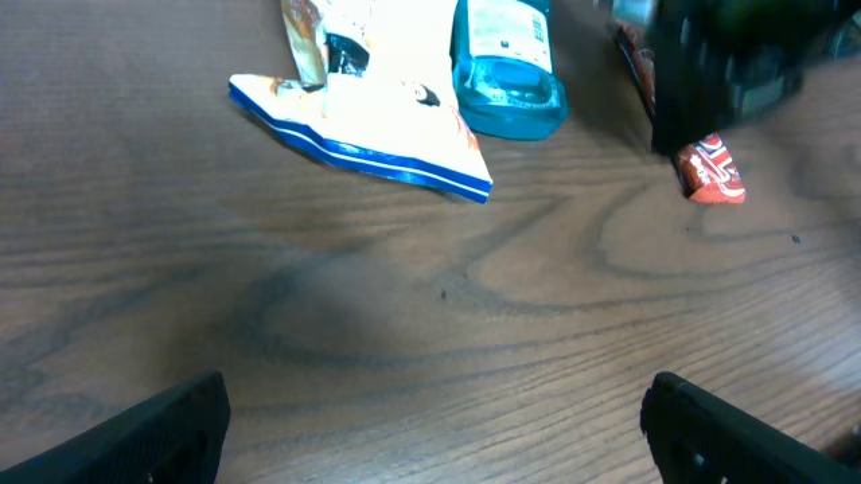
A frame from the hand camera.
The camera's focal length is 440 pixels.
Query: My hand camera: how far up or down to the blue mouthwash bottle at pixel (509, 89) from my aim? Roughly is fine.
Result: 4 cm up in the wrist view.
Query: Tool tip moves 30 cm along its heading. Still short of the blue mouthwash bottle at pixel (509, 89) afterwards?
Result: No.
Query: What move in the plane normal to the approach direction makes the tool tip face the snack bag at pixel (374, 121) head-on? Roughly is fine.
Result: About 3 cm to the left and 3 cm up.
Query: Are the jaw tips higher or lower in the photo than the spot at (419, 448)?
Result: In the photo, the jaw tips appear higher than the spot at (419, 448).
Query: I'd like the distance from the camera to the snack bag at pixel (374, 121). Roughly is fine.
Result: Around 22 cm.
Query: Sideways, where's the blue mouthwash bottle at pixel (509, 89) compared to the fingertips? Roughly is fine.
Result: I'd say 5 cm to the right.
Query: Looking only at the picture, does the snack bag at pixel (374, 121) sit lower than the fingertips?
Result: No.
